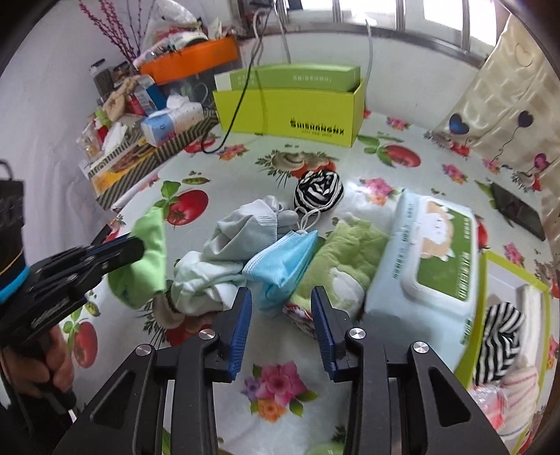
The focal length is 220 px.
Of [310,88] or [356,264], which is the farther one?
[310,88]

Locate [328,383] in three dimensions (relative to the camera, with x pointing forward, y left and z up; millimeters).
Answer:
(142, -39, -117)

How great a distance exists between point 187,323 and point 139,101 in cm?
69.9

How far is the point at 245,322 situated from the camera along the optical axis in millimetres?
100

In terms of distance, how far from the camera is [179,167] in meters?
0.346

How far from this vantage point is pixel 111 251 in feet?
0.411

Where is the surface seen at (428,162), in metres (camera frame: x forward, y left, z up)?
(0.289, -0.257, 0.130)

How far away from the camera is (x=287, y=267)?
0.502ft

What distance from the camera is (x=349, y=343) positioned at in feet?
0.244

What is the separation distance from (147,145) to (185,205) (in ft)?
1.027

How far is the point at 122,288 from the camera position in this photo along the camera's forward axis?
0.147 m

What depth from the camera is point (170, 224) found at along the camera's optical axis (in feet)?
0.875

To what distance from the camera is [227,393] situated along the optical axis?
0.144m

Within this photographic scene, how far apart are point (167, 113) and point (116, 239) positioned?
397mm

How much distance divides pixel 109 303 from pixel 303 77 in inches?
16.41

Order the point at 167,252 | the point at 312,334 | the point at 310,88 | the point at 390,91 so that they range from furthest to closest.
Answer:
the point at 390,91, the point at 310,88, the point at 167,252, the point at 312,334

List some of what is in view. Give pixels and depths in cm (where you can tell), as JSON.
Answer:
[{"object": "flowered tablecloth", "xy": [280, 382], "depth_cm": 14.7}, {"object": "green-rimmed tray", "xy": [508, 270]}]

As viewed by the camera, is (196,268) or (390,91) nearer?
(196,268)
